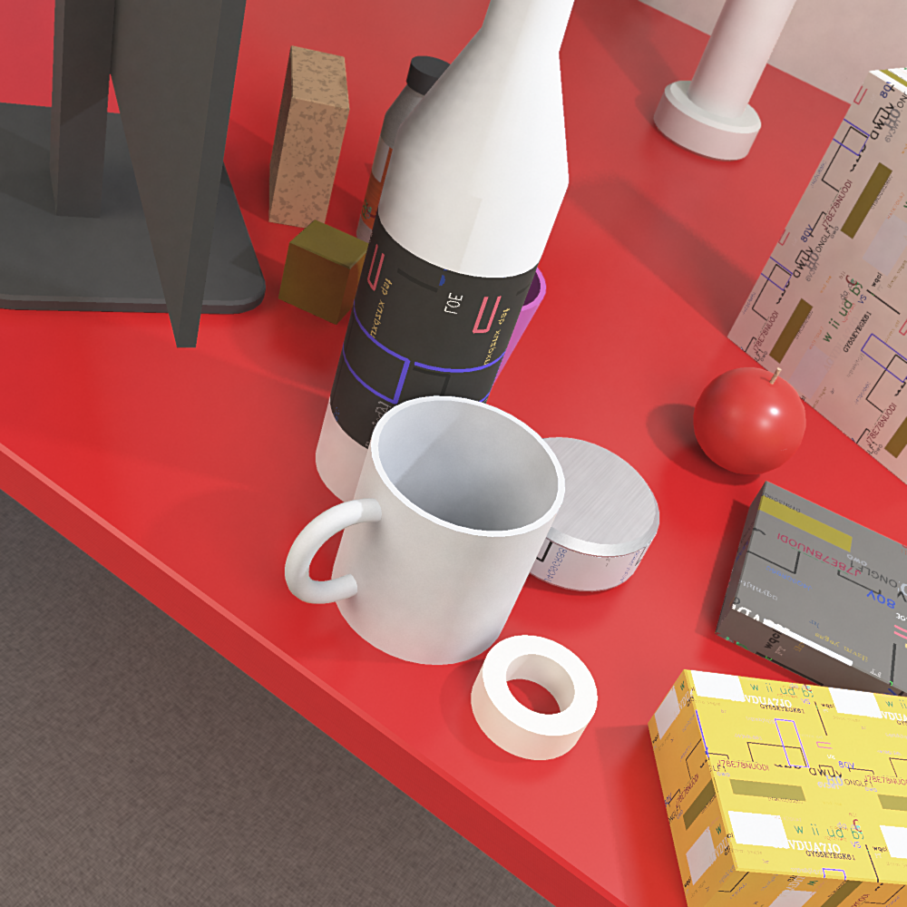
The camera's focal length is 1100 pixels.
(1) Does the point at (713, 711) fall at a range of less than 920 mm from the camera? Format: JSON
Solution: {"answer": true}
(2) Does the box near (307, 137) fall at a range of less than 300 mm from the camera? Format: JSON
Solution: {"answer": false}
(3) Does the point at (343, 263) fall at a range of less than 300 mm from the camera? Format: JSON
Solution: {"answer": false}
